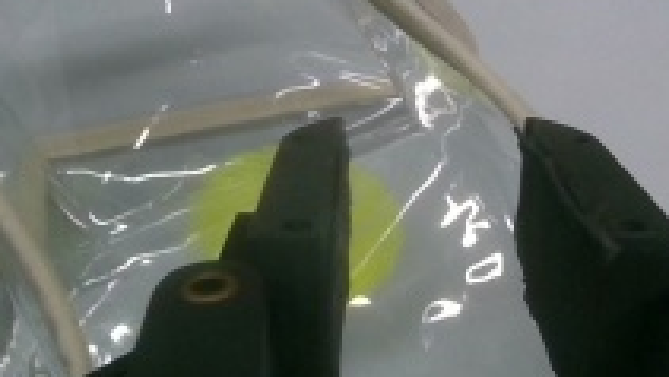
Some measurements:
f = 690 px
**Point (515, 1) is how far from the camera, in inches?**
About 13.9 inches from the camera.

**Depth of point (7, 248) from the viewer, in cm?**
Its depth is about 11.1 centimetres.

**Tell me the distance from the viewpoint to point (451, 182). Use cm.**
31.2 centimetres from the camera.

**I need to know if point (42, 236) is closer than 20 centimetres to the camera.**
Nope

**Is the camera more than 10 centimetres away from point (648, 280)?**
Nope

